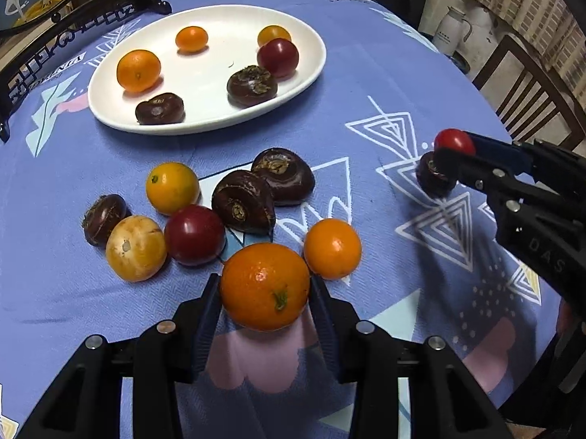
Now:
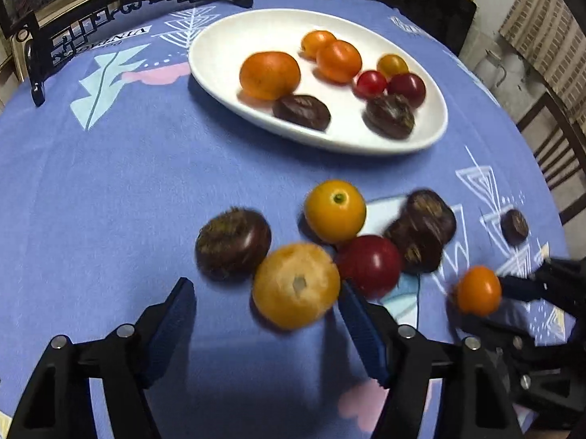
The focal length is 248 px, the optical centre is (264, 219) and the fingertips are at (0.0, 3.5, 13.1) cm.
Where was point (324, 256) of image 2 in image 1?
[147, 225]
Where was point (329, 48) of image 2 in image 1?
[200, 39]
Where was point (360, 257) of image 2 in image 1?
[173, 222]
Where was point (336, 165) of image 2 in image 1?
[195, 147]
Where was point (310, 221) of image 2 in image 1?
[150, 199]
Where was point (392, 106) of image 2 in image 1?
[242, 79]
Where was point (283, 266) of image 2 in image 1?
[117, 234]
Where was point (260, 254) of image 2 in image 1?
[109, 227]
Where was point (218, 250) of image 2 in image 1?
[88, 227]
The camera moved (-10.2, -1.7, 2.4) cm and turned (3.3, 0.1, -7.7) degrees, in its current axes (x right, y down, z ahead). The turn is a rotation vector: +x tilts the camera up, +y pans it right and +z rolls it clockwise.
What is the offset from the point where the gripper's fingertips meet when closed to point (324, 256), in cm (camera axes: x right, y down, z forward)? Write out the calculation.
In image 1: (147, 225)
Lens distortion: small
With the camera's turn undone = (147, 225) rotated by (-3.3, -0.1, 7.7) degrees = (146, 223)
Disparity in x = 146 - 324 = -178 px
Pixels from centre = 146 - 264 = -118 px
Depth = (focal length × move right - pixels from centre × move ahead) / disparity = (248 × (-10.2) - (-118) × 2.4) / (-178) = (-2529.6 - (-283.2)) / (-178) = -2246.4 / (-178) = 12.6 cm
Right of the camera = (x - centre x) × depth / focal length = (324 - 264) × 12.6 / 248 = 3.0 cm
Down from the camera = (y - centre y) × depth / focal length = (256 - 219) × 12.6 / 248 = 1.9 cm
Offset = (right, down, depth) - fingertips = (3.0, 1.9, 12.6) - (0.0, 3.5, 13.1) = (3.0, -1.6, -0.5) cm
Between the fingers? maybe
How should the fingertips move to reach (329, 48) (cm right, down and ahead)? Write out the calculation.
In image 1: (200, 39)
Lens distortion: too large to triangulate
Estimated depth ≈ 18.0 cm
Right of the camera ≈ 5.8 cm
Down from the camera ≈ -15.5 cm
Offset = (right, down, depth) - fingertips = (5.8, -15.5, 18.0) - (0.0, 3.5, 13.1) = (5.8, -19.0, 4.9) cm
Between the fingers? no
